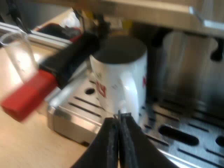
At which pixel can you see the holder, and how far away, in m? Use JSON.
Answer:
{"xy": [71, 58], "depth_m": 0.222}

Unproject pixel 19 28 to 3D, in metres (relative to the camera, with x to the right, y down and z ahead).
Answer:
(-0.285, -0.175, 0.641)

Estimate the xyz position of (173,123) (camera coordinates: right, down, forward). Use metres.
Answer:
(0.087, 0.053, 0.320)

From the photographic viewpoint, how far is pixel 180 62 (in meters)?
0.313

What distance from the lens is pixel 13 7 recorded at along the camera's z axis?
3.645 feet

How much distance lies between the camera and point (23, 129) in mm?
402

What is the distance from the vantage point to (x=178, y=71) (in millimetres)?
325

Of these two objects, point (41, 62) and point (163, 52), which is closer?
point (41, 62)

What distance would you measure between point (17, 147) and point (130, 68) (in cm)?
25.0

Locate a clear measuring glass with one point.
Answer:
[17,52]

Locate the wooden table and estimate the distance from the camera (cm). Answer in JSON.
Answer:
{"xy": [24, 150], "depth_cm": 36.7}

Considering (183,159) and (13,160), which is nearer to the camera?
(183,159)

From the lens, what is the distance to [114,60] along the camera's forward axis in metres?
0.269

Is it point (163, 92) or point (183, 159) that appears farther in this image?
point (163, 92)

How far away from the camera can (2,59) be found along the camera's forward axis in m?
0.596

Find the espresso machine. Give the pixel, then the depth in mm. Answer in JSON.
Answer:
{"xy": [189, 66], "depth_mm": 311}

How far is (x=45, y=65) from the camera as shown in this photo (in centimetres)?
20.4

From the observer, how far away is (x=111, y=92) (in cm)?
29.1

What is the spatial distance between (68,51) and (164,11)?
110 millimetres

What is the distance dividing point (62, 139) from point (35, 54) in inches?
12.51

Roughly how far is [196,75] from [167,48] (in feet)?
0.190
